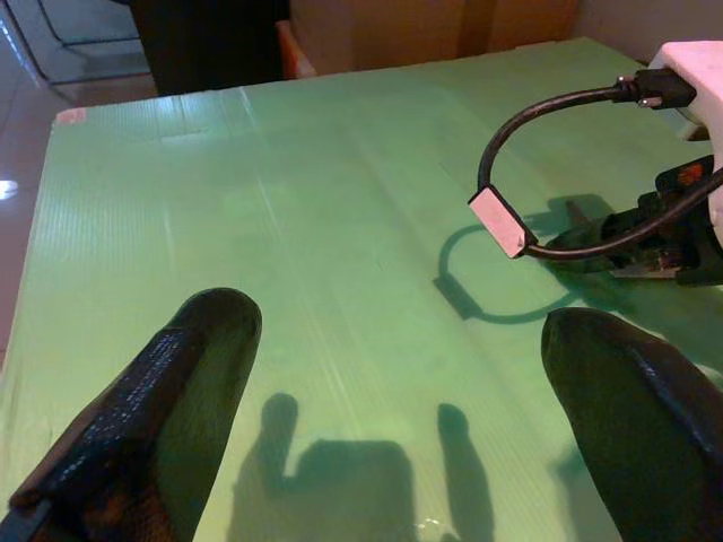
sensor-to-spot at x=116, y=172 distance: 31.9 cm
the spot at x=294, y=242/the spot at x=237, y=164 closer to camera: the spot at x=294, y=242
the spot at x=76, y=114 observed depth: 37.3 cm
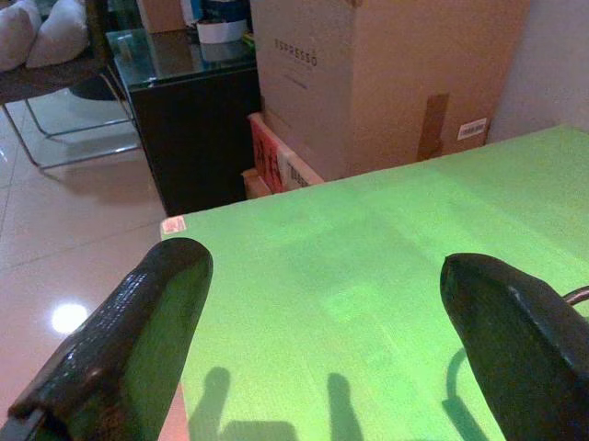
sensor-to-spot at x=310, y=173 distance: 64.9 cm
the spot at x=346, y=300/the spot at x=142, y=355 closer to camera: the spot at x=142, y=355
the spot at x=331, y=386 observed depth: 24.5 cm
